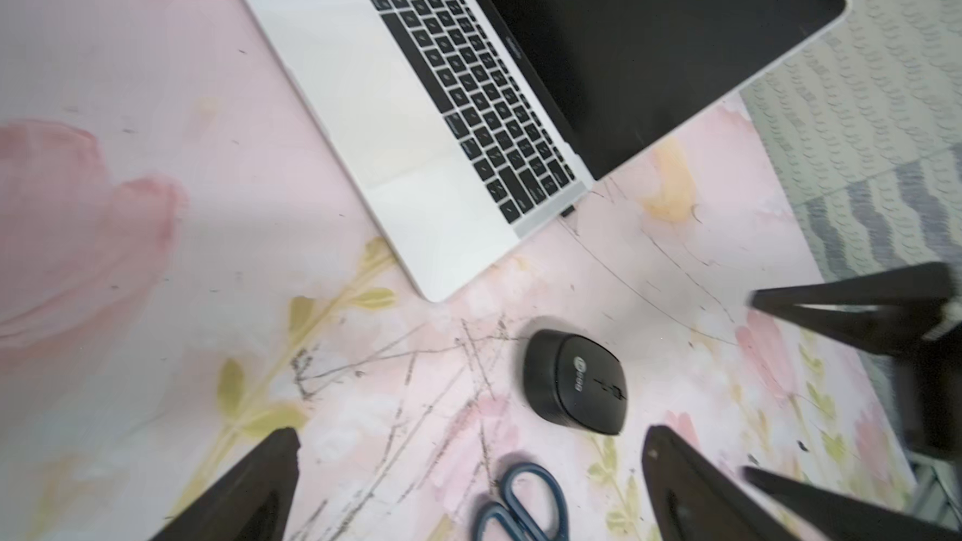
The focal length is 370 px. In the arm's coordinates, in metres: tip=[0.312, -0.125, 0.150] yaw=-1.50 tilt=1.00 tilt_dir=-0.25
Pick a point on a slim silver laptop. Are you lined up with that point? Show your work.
Slim silver laptop: pixel (386, 109)
Going straight down, the gripper lands at: (364, 439)
Gap right in the picture ≈ -0.014 m (as if seen from straight overhead; perspective puts the point's pixel right of the landing spot)
Gap up in the picture ≈ 0.206 m
Picture right, in the arm's axes = (cos(yaw), sin(yaw)) = (cos(-1.50), sin(-1.50)) = (0.071, -0.997)
Picture up, in the arm's axes = (-sin(yaw), cos(yaw)) = (0.997, 0.071)
Move = gap right * picture right + gap up * picture up = -0.014 * (0.071, -0.997) + 0.206 * (0.997, 0.071) = (0.204, 0.029) m
New position = tip + move = (0.312, -0.125) + (0.204, 0.029) = (0.516, -0.096) m
Distance to move = sqrt(0.204^2 + 0.029^2) = 0.206 m
Lined up (within 0.02 m)? 0.206 >= 0.02, so no
